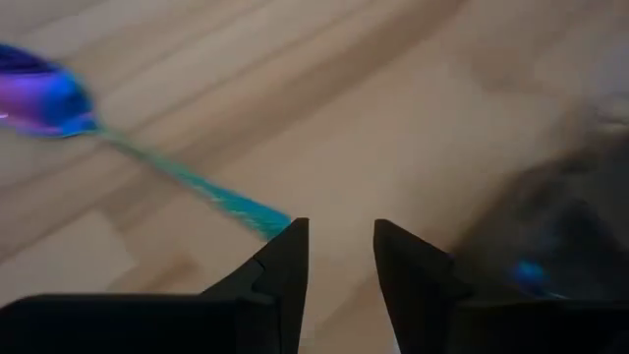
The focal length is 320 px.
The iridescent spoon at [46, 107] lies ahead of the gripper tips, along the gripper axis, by 3.2 inches.
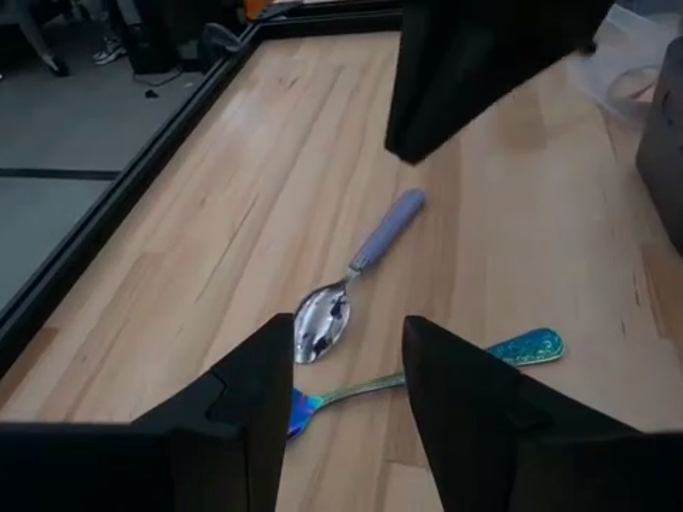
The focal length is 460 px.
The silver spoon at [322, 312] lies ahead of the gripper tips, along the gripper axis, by 6.5 inches.
